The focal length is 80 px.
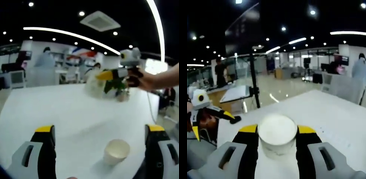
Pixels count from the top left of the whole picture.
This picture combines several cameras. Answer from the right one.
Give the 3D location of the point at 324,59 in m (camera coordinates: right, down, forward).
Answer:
(3.302, -2.087, 4.472)

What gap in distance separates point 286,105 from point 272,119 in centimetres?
61.6

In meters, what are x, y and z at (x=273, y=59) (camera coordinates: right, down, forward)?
(-0.170, -2.101, 5.346)

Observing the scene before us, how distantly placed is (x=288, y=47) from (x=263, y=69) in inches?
95.87

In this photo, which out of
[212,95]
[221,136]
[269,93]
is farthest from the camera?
[269,93]

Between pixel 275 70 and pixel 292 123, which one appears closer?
pixel 292 123

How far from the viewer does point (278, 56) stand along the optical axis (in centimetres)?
524.9

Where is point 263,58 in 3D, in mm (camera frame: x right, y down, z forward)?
(-941, -2198, 5310)

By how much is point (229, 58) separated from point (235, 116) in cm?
585.0

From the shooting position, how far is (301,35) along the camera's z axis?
11.100ft

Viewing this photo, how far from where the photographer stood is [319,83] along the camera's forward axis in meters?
3.814

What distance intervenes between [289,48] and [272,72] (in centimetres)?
224.8

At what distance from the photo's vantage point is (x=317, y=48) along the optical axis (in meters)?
4.361

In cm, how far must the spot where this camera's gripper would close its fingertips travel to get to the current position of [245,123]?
46.1

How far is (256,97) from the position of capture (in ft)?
2.528

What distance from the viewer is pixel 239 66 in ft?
16.830

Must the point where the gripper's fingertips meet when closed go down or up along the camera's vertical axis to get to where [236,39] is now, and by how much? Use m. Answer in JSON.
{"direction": "up", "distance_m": 0.491}

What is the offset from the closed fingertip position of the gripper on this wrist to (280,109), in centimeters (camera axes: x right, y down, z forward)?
(1.8, 11.1, 51.4)

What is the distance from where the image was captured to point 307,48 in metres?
4.767

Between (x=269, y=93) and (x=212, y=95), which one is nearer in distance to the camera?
(x=212, y=95)

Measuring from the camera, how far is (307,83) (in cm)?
436.6

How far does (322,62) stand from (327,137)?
5.620 m

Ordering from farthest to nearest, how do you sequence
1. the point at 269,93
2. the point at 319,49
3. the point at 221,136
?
the point at 319,49 > the point at 269,93 > the point at 221,136

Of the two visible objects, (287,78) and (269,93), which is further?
(287,78)

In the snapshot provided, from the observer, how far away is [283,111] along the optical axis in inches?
23.87

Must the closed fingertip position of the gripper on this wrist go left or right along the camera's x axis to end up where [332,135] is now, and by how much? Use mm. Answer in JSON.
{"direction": "right", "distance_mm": 305}

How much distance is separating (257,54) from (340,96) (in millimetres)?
5619
